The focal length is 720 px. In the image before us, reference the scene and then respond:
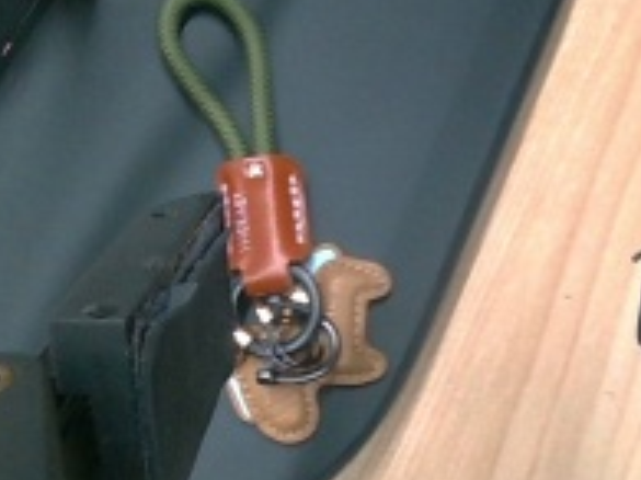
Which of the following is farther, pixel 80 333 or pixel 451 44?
pixel 451 44

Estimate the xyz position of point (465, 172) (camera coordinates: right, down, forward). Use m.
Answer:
(0.046, -0.021, 0.223)

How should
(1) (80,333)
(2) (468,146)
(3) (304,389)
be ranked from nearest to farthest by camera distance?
(1) (80,333), (3) (304,389), (2) (468,146)

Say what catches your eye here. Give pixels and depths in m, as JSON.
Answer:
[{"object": "tray", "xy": [27, 172], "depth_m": 0.224}]

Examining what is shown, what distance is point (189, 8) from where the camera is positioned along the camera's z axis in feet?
0.783

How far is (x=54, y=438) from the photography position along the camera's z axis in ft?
0.223

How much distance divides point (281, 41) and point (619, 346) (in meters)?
0.144

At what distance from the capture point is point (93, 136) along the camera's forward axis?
227mm

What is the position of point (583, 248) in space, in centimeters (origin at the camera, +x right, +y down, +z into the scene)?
(8.3, 0.3, 21.7)

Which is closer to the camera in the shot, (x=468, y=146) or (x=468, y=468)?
(x=468, y=468)

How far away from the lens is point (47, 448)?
66mm

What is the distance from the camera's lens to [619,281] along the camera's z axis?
214 millimetres

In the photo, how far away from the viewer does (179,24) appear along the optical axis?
236mm

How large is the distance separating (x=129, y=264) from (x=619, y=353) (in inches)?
6.63

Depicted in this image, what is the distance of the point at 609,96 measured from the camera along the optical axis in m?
0.230

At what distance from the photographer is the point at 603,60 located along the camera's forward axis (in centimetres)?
23.3

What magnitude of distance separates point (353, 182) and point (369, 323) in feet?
0.146

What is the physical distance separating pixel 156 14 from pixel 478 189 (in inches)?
4.65
